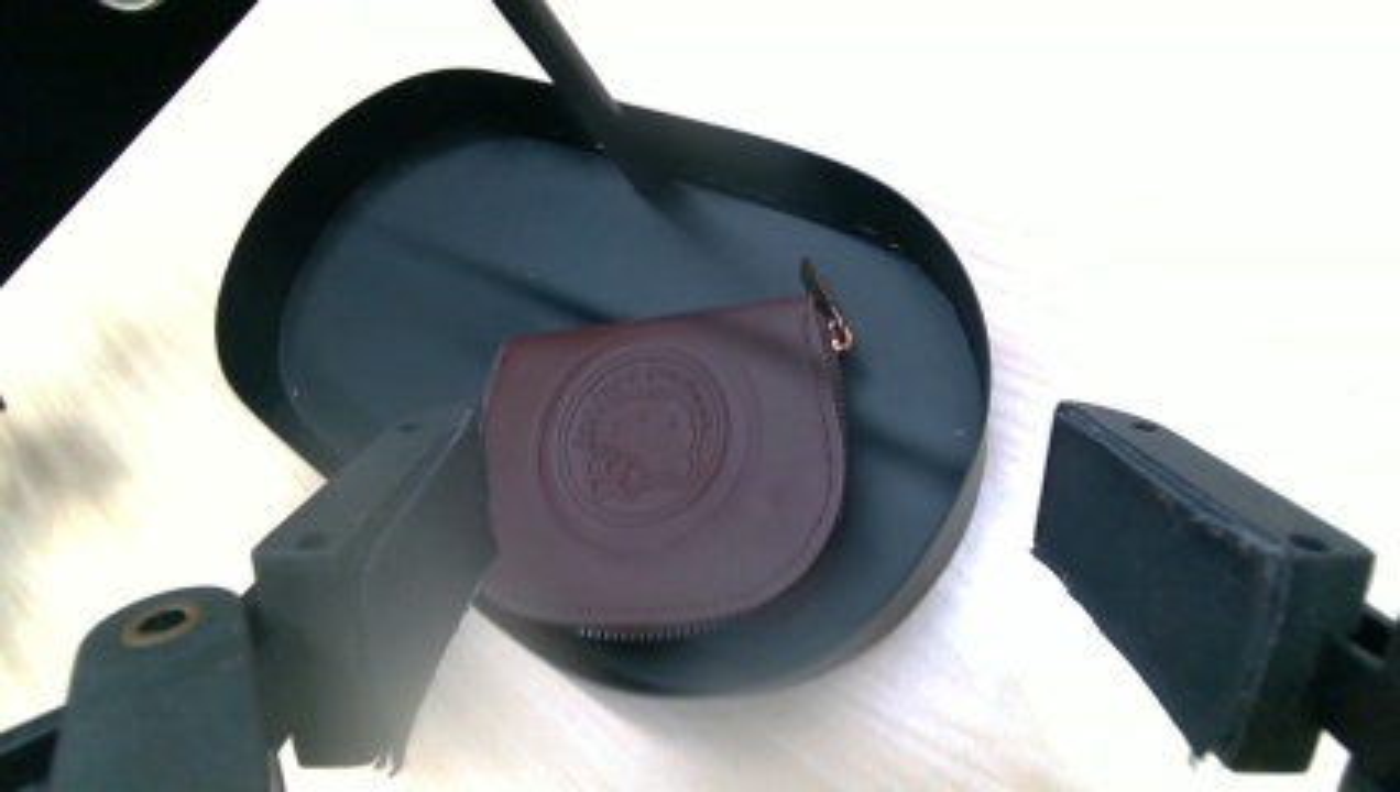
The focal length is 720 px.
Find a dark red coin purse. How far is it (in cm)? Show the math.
Position in the image: (668, 473)
Endpoints: (666, 318), (666, 635)
Span in pixels = 635 - 318 = 317 px
Real span ≈ 8.2 cm
Distance = focal length * real span / span in pixels = 720 * 8.2 / 317 = 18.6 cm
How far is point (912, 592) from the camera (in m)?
0.171
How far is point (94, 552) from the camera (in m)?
0.287
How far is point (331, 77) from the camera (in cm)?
37.6
